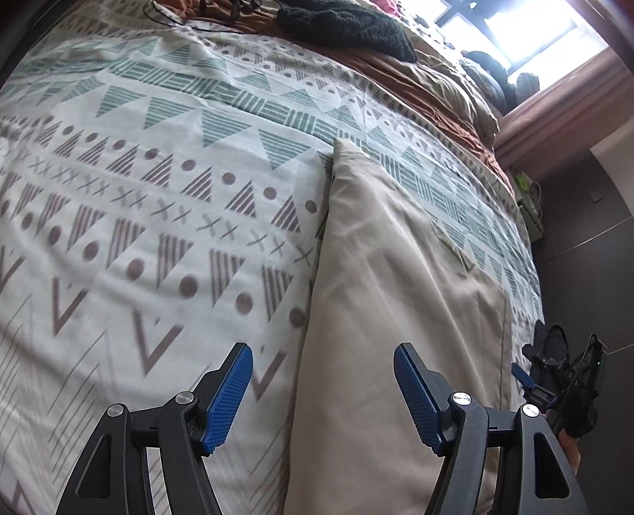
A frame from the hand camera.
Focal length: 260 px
<question>What's the distance from my viewpoint to the spot at pixel (291, 433)?</question>
<answer>Approximately 5.8 in.</answer>
<question>Which object lies further away from the lens, the spot at pixel (112, 246) or the spot at pixel (319, 475)?</question>
<answer>The spot at pixel (112, 246).</answer>
<question>Please verify whether the lens is less than 3.5 in from the spot at pixel (211, 282).</question>
<answer>No.</answer>
<question>What's the depth of the spot at pixel (535, 280) in this frame?</question>
<answer>Approximately 24.3 in.</answer>
